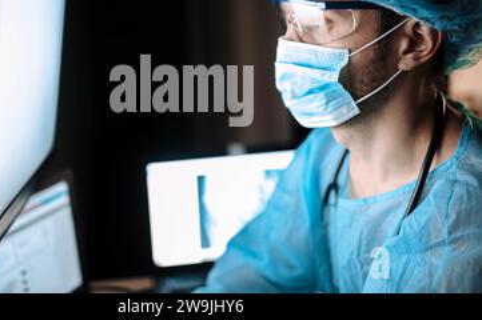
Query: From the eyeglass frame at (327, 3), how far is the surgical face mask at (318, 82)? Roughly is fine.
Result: 9 centimetres.
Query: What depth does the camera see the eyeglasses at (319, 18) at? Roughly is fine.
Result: 103 centimetres.
